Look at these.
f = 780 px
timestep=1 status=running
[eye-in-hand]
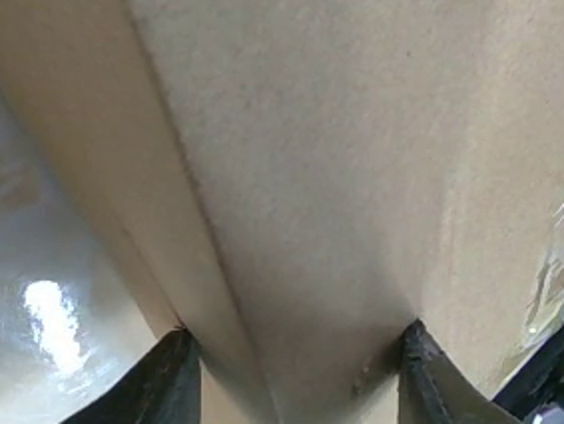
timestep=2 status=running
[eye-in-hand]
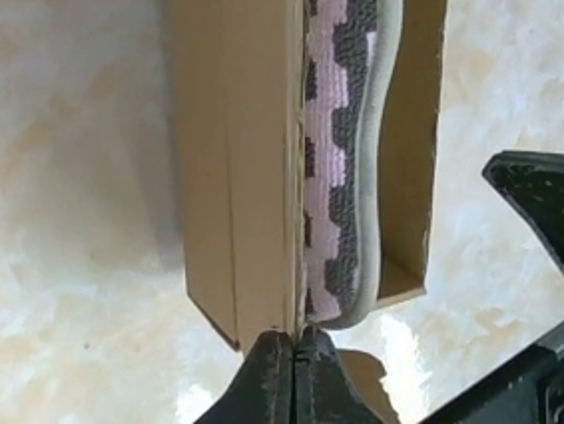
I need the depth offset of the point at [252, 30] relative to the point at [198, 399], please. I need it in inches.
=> -5.9 inches
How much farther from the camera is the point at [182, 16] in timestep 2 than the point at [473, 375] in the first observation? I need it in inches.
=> 4.1 inches
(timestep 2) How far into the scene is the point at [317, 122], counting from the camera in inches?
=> 8.6 inches
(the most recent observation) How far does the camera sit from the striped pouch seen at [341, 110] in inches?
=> 8.6 inches
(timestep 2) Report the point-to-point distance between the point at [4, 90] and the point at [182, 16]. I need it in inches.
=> 2.7 inches
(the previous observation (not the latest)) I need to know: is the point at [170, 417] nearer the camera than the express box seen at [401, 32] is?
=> No
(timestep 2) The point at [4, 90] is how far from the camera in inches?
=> 11.2 inches
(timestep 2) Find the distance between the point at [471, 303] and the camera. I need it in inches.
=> 18.9 inches
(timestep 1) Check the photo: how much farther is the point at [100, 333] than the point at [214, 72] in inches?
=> 3.7 inches
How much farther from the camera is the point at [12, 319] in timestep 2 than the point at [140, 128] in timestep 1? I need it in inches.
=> 9.5 inches
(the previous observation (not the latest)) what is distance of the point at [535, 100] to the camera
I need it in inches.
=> 4.4 inches
